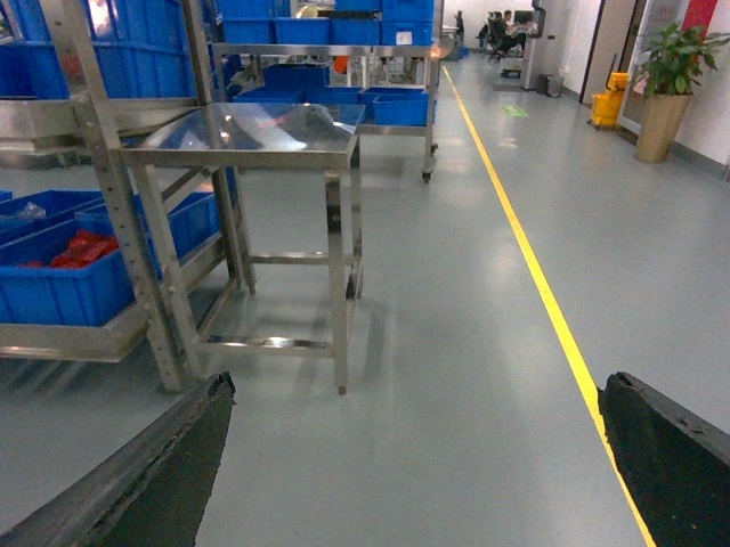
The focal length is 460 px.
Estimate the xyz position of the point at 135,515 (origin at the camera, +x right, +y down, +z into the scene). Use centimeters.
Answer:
(-3.4, 3.3, 6.5)

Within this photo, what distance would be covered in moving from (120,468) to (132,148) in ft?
3.940

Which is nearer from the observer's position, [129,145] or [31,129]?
[31,129]

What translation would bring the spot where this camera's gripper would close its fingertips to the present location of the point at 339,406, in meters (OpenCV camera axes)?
(-0.114, 0.364, 1.333)

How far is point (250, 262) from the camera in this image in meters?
1.908

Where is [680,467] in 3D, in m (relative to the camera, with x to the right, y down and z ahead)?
(0.053, 0.032, 0.079)

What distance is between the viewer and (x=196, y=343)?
4.637 ft

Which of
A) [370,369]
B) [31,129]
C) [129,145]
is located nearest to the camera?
[31,129]

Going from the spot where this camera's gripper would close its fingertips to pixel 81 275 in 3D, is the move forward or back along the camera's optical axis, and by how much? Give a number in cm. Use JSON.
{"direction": "forward", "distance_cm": 103.0}

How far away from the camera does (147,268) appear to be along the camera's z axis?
4.046 feet

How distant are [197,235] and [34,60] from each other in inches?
27.78

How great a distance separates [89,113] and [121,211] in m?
0.234

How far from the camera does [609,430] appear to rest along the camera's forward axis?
0.100 meters

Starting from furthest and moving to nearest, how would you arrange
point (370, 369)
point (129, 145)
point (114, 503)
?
point (370, 369)
point (129, 145)
point (114, 503)

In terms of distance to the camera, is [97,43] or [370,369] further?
[370,369]

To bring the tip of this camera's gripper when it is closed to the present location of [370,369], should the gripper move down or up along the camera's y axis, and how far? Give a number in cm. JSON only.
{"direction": "down", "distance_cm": 27.7}

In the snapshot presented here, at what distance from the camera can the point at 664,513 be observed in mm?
83

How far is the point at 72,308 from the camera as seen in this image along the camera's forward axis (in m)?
1.177

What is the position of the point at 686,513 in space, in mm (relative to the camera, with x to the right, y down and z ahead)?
(54, 40, 79)

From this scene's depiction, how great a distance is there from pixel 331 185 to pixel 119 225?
546 millimetres

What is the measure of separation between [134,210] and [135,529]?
1.252m

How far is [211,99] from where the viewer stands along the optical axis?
1.588 metres

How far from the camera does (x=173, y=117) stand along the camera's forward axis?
4.529ft

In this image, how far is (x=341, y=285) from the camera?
125.2 centimetres

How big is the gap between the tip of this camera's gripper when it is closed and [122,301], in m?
1.390

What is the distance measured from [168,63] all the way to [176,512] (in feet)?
5.550
